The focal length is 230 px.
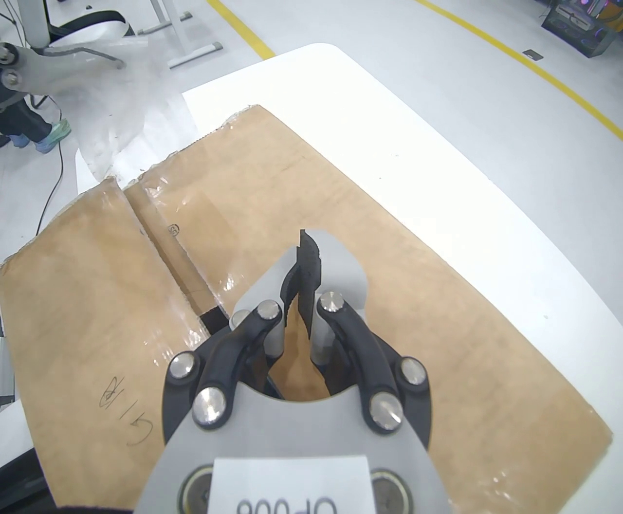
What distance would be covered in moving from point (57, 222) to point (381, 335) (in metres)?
0.216

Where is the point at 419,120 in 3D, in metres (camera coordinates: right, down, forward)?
(0.208, -0.225, 0.388)

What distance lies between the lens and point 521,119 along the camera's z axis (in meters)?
1.134

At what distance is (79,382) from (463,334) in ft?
0.659

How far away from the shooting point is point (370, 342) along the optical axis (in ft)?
0.236

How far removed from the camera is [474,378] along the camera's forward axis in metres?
0.105

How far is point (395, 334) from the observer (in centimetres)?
11.6

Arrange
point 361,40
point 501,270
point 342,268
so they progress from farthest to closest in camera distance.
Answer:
point 361,40 > point 501,270 > point 342,268

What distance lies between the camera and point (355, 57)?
141.7cm

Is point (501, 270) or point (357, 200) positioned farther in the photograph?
point (501, 270)

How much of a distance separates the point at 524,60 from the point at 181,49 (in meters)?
2.363

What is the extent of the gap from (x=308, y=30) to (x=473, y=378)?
2206 millimetres

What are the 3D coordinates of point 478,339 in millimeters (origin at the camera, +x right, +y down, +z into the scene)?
(91, 45, 113)

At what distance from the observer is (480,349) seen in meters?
0.111

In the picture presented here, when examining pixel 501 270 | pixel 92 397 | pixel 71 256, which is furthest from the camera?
pixel 501 270

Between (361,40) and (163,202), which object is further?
(361,40)

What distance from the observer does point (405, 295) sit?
124 millimetres

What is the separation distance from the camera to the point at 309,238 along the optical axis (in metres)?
0.106

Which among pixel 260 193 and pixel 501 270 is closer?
pixel 260 193

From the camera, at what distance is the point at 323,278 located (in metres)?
0.090

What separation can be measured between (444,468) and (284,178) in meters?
0.174

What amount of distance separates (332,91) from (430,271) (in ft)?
1.437

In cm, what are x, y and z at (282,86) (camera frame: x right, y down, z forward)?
(-3.4, -32.5, 45.1)
